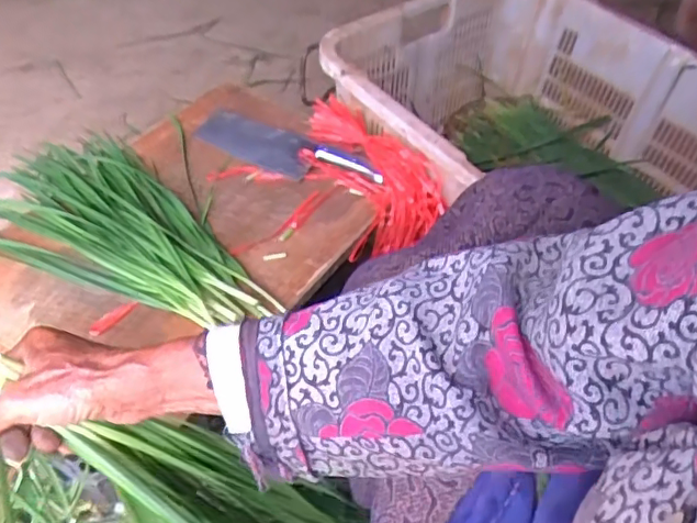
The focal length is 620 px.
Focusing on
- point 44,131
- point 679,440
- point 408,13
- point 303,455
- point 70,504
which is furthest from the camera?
point 44,131

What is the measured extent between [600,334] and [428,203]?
554 millimetres

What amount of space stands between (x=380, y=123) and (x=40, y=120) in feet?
3.117

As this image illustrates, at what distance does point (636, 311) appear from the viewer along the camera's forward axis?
27.2cm

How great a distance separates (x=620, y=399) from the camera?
297mm

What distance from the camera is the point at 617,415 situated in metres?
0.298

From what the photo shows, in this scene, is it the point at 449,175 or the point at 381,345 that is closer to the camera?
the point at 381,345

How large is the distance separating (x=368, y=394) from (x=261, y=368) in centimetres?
6.9

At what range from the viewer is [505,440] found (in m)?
0.337

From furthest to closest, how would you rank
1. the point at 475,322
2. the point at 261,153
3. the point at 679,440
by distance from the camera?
the point at 261,153
the point at 475,322
the point at 679,440

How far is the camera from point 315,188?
0.827 metres

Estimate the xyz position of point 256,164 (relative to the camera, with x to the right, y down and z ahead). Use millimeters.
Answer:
(-129, -136, 866)

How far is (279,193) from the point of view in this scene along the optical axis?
2.741 feet

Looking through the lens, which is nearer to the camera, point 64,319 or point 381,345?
point 381,345

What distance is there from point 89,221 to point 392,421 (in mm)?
532

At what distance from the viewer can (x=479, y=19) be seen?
1125mm

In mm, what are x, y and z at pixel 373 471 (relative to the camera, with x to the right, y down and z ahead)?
(16, 133, 389)

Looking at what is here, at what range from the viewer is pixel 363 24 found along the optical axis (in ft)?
3.281

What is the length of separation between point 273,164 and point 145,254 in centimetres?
23.7

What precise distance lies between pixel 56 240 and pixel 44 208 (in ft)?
0.179

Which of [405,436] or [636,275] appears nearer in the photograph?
[636,275]

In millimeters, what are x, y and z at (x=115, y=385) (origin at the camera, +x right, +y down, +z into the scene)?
(-145, 77, 388)

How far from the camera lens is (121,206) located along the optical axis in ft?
2.479
